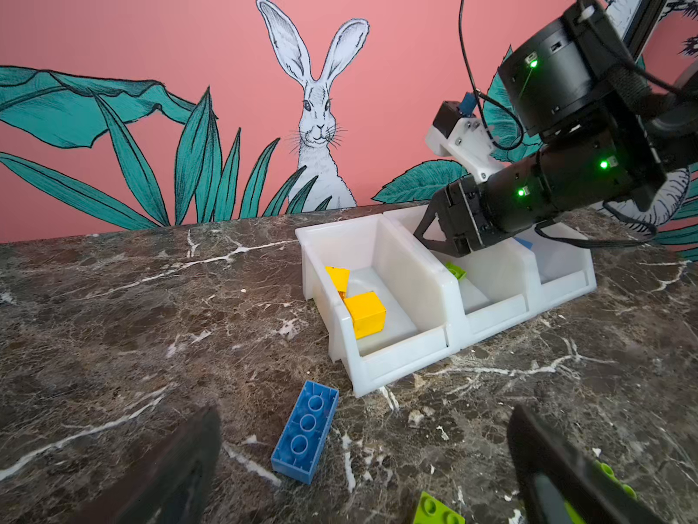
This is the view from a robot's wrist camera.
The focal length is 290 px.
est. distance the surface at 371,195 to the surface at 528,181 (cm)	39.5
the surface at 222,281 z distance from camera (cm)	39.3
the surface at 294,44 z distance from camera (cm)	42.9
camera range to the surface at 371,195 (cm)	61.3
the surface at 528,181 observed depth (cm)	23.8
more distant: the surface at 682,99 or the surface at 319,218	surface at 319,218
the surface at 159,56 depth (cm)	39.0
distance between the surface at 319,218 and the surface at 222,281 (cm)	20.0
